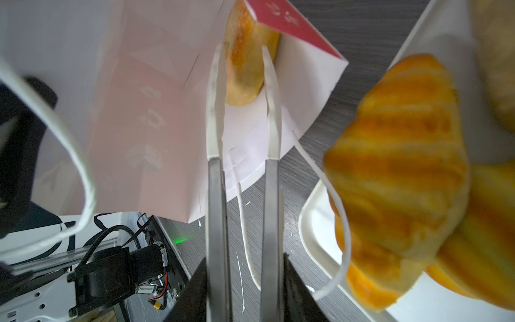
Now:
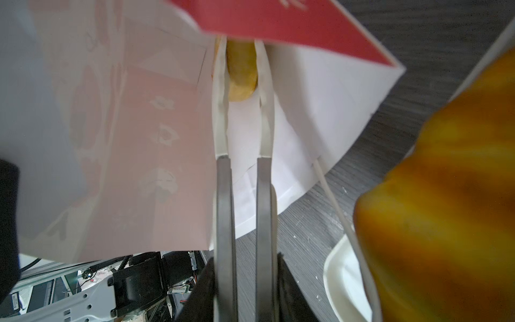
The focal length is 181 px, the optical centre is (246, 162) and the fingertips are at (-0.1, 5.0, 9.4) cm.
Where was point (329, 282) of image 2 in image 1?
[303, 232]
